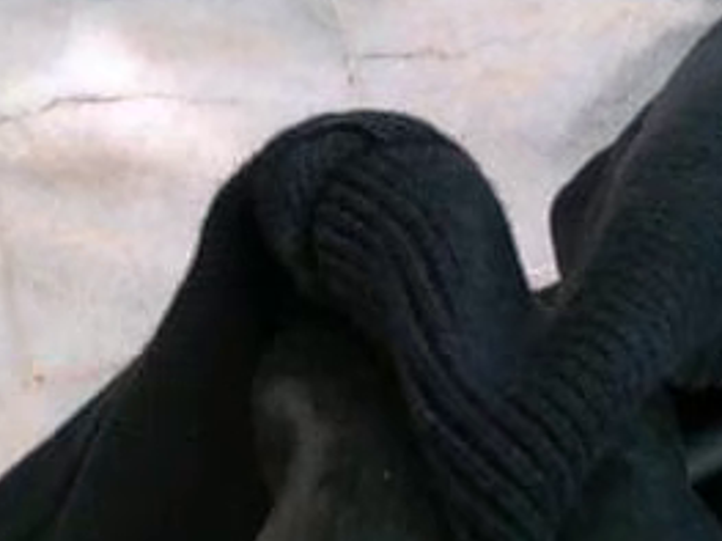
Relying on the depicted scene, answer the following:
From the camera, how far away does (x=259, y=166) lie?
0.085 m

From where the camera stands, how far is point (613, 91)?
88.3 centimetres

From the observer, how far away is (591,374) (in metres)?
0.066

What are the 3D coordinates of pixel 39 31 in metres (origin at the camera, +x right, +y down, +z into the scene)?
(-0.240, -0.178, 0.838)

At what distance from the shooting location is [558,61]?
0.884 m

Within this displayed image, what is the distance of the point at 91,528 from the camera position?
120 millimetres

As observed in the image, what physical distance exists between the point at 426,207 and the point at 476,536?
0.024 meters

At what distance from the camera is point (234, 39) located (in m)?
0.855

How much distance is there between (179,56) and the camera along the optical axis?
846mm

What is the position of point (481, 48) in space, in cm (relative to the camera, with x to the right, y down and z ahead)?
(9.5, -17.4, 87.9)

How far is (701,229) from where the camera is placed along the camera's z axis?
84 millimetres

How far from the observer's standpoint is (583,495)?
0.201ft

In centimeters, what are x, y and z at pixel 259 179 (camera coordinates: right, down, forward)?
(-0.8, -0.7, 8.4)
